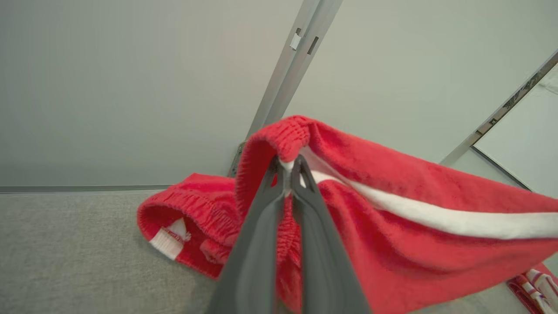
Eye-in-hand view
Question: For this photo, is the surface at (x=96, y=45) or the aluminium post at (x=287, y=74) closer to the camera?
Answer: the surface at (x=96, y=45)

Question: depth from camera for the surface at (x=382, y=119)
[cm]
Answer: ~62.9cm

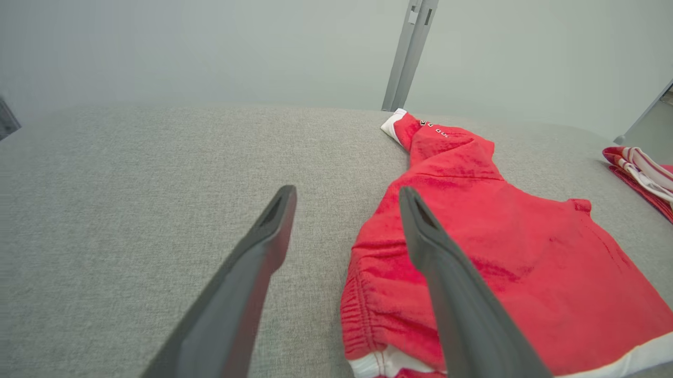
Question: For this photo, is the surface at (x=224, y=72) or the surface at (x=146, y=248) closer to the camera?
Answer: the surface at (x=146, y=248)

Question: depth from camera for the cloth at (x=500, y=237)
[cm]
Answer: ~19.2cm

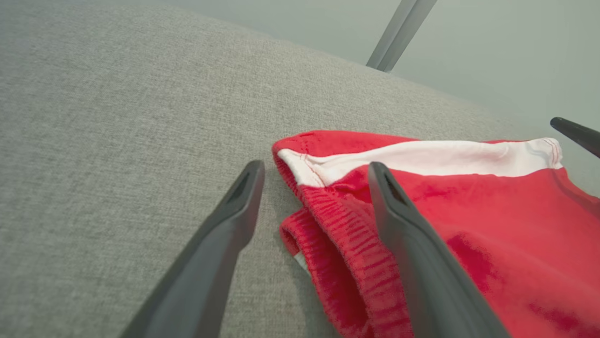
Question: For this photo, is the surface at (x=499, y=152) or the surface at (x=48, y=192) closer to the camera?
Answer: the surface at (x=48, y=192)

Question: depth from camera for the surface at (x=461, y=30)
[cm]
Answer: ~55.8cm

